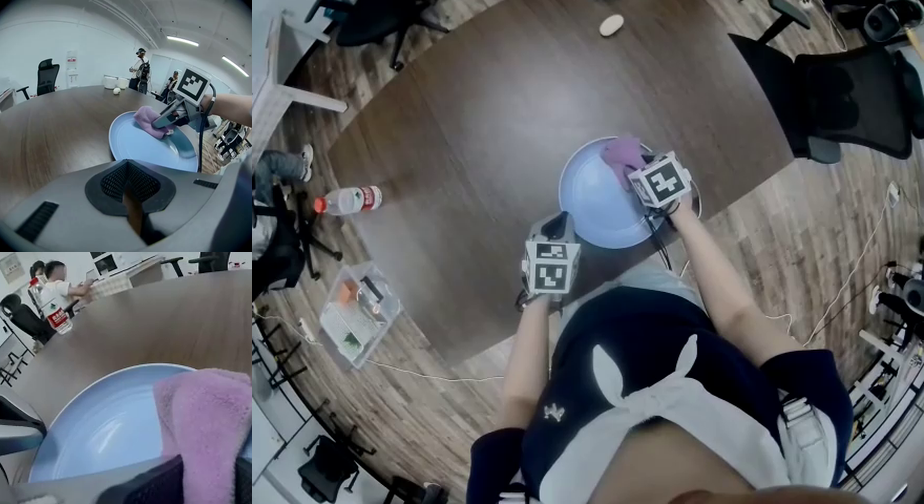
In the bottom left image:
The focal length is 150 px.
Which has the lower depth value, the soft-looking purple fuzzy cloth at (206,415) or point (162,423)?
the soft-looking purple fuzzy cloth at (206,415)
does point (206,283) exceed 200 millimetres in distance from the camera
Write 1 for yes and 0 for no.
1
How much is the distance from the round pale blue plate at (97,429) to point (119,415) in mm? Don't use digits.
thirty-four millimetres
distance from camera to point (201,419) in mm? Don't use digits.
eighty-eight millimetres
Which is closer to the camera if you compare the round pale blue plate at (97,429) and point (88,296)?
the round pale blue plate at (97,429)
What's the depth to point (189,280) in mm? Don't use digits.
four hundred forty-seven millimetres
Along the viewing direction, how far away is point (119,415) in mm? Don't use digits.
one hundred ninety millimetres
